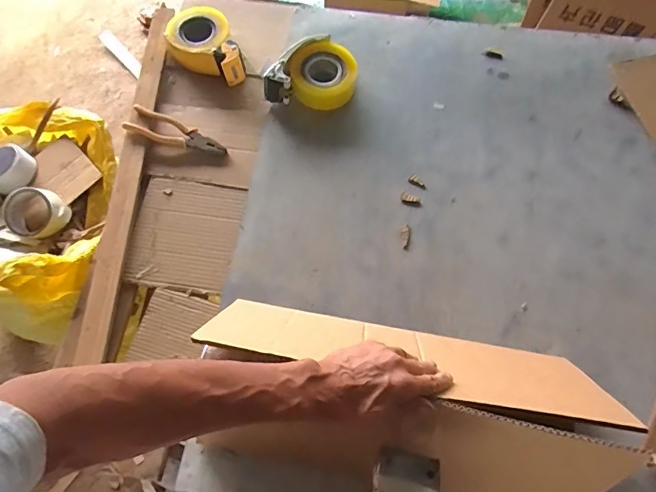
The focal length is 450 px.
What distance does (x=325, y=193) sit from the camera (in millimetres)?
797

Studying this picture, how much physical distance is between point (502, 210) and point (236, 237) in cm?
45.8

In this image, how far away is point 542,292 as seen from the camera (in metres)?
0.724

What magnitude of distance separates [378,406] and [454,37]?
2.497ft

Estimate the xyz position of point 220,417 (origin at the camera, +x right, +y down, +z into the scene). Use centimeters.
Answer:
(-9.2, 14.5, 38.1)

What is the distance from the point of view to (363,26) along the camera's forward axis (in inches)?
36.39

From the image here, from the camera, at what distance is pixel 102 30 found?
185.8 centimetres

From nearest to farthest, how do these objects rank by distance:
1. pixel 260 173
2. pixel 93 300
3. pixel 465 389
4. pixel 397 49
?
1. pixel 465 389
2. pixel 93 300
3. pixel 260 173
4. pixel 397 49

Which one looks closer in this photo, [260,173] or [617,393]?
[617,393]

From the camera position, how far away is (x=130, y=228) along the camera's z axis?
774 mm

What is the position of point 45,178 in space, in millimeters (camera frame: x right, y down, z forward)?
(-546, -131, 870)

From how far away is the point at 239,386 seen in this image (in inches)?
15.78

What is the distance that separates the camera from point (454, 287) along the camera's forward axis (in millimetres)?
740

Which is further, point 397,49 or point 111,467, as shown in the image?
point 397,49

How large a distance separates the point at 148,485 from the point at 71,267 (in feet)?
2.718

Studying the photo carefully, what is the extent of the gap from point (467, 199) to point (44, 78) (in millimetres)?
1782

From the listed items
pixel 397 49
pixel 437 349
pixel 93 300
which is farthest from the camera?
pixel 397 49

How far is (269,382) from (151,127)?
61.9 centimetres

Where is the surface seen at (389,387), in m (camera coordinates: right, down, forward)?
(0.063, 0.144, 0.456)

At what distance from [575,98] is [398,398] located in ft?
2.317

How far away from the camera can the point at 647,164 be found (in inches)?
31.60

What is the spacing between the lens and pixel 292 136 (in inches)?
32.57

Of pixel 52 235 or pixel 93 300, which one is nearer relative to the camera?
pixel 93 300
